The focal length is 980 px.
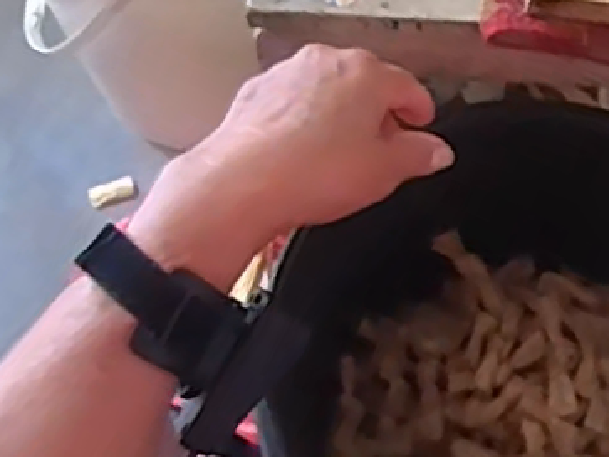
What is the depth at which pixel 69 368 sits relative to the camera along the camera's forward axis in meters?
0.38

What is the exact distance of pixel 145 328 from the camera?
1.255ft

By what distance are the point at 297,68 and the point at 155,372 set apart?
5.71 inches

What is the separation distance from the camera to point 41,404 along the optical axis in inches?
14.90

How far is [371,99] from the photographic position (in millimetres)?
430

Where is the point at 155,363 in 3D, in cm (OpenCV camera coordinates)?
(-5.5, 5.0, 38.5)

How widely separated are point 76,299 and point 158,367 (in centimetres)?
4.1

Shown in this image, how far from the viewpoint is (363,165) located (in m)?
0.42

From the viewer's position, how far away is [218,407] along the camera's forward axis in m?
0.43

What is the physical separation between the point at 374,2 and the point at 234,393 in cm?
23.1

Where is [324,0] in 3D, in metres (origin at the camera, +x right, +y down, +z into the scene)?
(0.011, -0.127, 0.540)

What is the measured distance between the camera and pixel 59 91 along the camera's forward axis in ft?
3.60

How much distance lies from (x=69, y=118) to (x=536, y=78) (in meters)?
0.66

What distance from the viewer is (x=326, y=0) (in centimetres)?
54.0

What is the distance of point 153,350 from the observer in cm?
38.3

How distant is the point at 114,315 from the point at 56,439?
48 millimetres

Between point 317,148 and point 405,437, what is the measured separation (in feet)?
1.16

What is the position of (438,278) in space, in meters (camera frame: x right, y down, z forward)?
(0.105, 0.038, 0.763)
